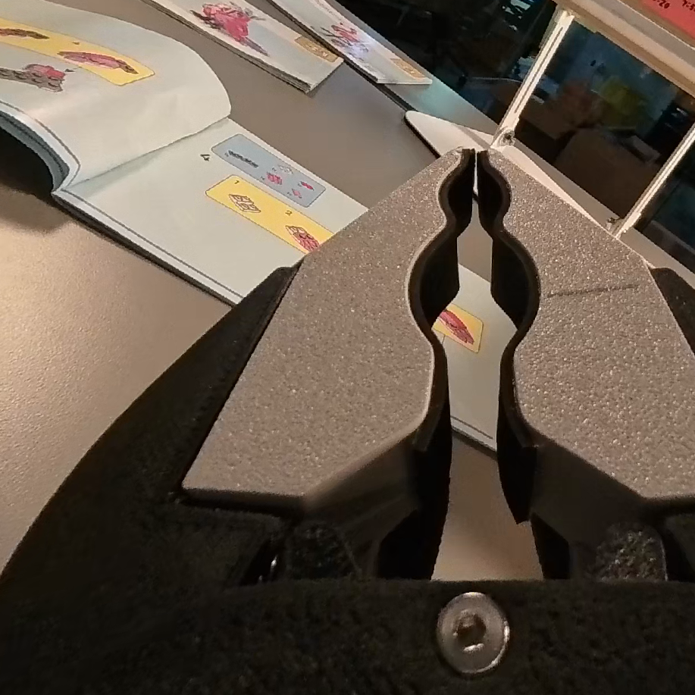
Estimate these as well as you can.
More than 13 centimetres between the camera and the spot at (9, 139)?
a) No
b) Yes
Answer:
b
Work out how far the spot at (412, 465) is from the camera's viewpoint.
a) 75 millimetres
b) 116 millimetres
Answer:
a
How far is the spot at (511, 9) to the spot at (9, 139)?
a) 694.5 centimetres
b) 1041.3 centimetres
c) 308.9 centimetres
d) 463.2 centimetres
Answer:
d
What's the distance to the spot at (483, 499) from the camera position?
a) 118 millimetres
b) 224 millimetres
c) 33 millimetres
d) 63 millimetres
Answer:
b
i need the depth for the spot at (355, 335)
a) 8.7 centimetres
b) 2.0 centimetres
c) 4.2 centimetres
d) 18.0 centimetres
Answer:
a
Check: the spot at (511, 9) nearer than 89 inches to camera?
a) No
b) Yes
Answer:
a
